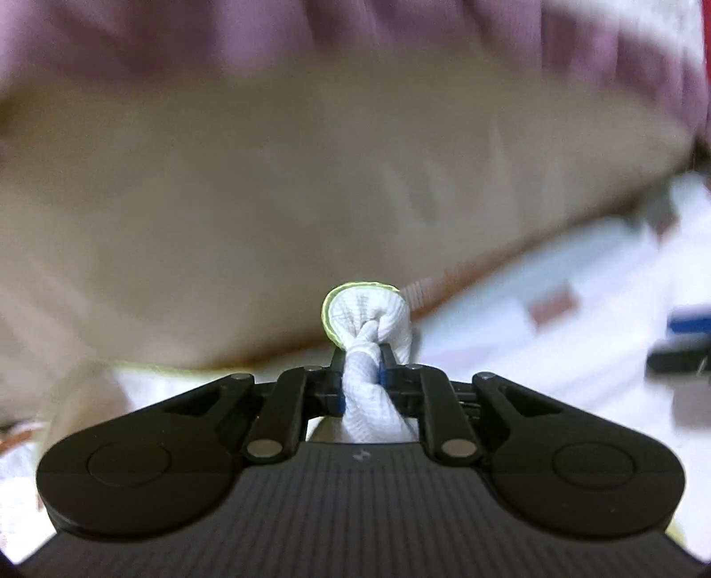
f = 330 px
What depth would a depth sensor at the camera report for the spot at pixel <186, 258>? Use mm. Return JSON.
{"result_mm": 182}
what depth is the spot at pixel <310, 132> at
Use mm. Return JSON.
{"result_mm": 155}
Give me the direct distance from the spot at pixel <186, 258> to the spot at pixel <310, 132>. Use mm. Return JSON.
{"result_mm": 104}
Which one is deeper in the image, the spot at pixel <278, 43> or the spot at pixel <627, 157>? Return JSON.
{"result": "spot at pixel <627, 157>"}
